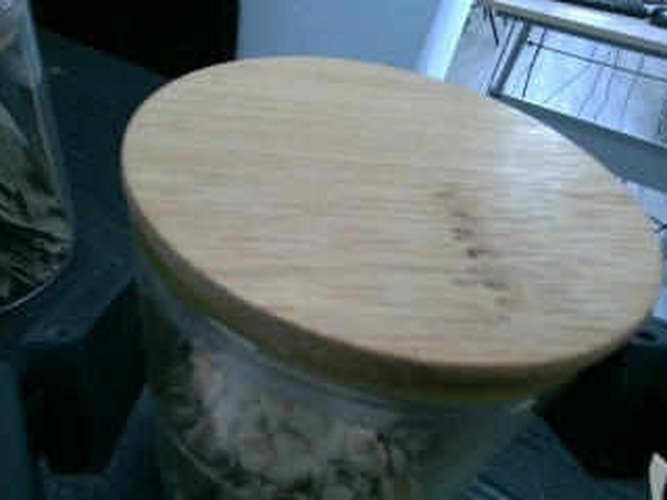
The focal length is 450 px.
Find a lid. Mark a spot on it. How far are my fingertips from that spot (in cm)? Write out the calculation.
Where the fingertips would meet: pixel (320, 275), depth ≈ 11.2 cm
Lid: pixel (397, 234), depth ≈ 4.4 cm
Ahead = object depth - fingertip depth = 4.4 - 11.2 = -6.8 cm
Right of the fingertips ≈ 0.2 cm
Down from the fingertips ≈ -0.8 cm
Straight-line distance = √(ahead² + right² + down²) = √((-6.8)² + 0.2² + (-0.8)²) = 6.8 cm
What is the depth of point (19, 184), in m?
0.119
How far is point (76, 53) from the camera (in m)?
0.269
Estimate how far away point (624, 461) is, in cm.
6.5
